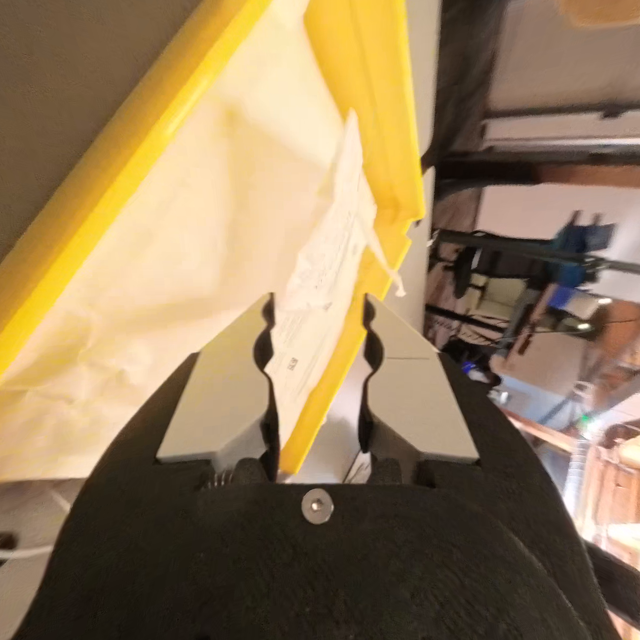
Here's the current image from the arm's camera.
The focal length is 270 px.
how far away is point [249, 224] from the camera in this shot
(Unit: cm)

20.7

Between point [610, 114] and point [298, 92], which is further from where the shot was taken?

point [610, 114]

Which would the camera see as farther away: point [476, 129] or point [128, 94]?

point [476, 129]

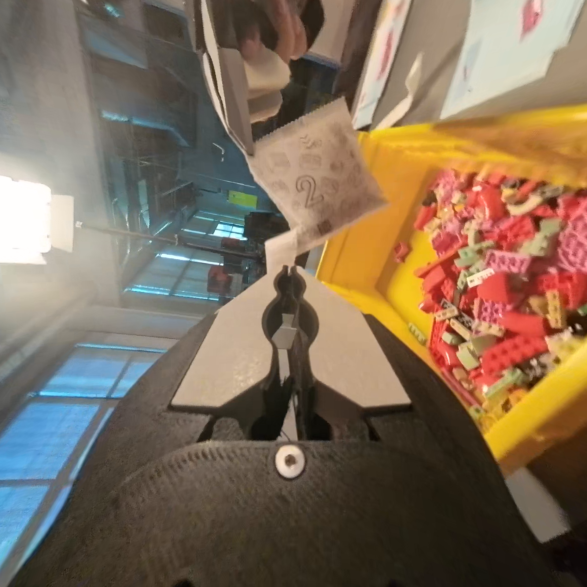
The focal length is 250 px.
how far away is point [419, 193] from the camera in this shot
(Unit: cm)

33.5

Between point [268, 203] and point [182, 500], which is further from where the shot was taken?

point [268, 203]

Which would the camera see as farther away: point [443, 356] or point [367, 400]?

point [443, 356]

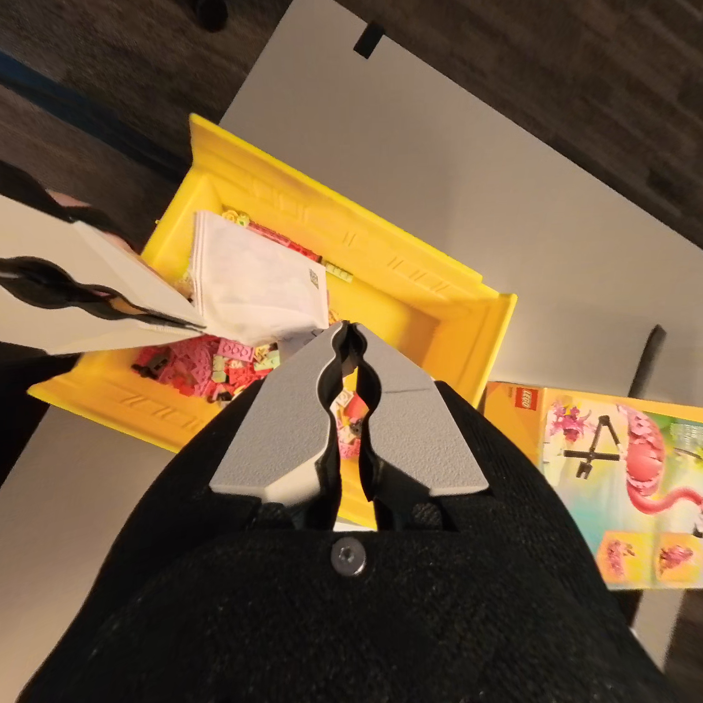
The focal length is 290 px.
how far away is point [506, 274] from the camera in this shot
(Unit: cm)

35.7

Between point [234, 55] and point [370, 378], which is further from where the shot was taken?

point [234, 55]

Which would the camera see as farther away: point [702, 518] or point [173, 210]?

point [702, 518]

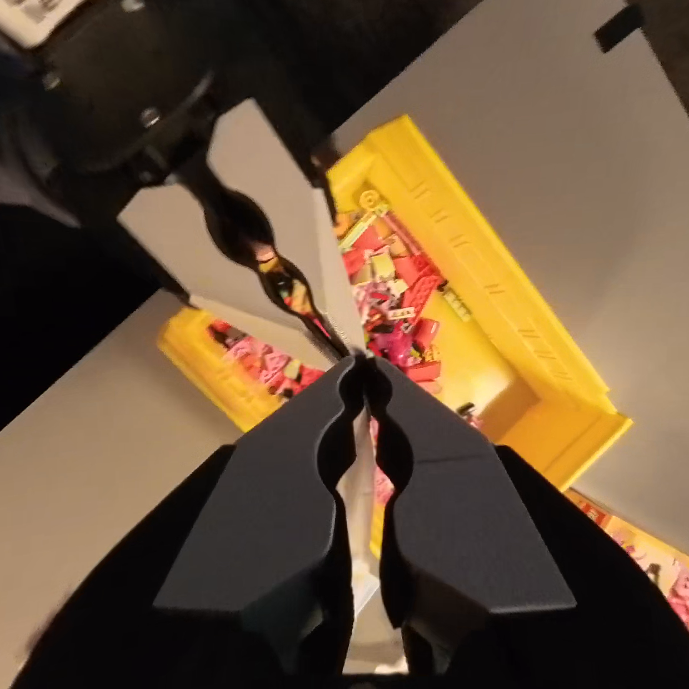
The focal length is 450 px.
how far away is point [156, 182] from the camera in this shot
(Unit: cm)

18.1

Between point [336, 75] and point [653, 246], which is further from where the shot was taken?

point [336, 75]

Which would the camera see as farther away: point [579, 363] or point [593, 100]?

point [593, 100]

